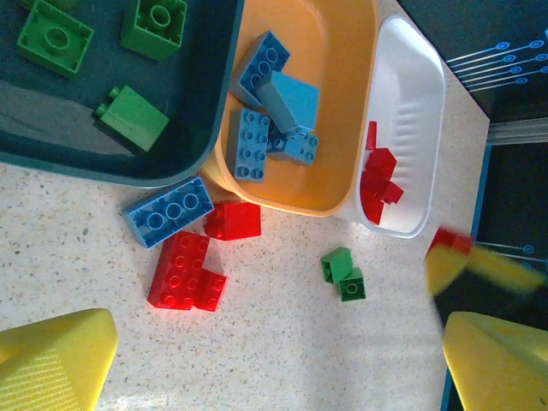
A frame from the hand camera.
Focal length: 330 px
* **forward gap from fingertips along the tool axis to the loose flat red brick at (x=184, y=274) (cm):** 14.8
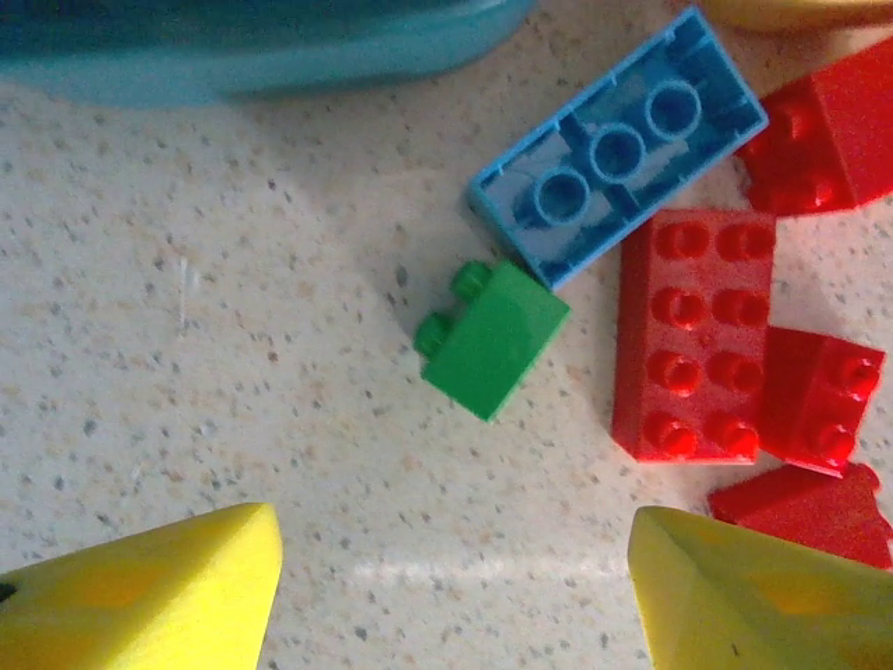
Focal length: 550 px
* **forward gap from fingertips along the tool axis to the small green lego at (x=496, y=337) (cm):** 3.8
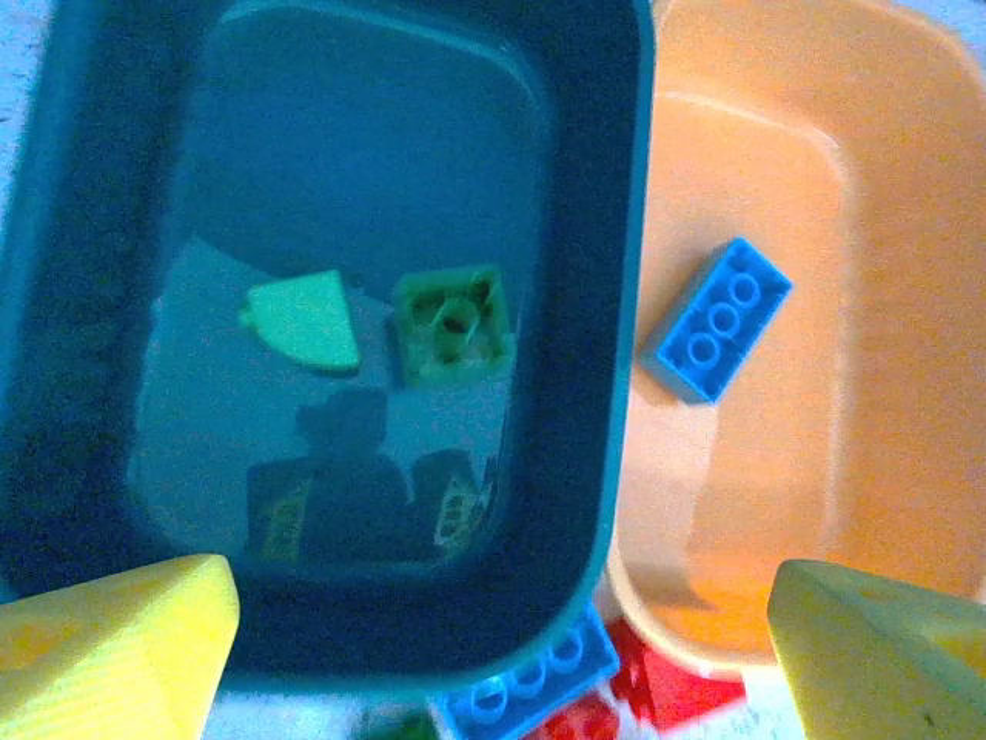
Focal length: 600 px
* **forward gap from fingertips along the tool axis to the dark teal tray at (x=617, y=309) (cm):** 10.5
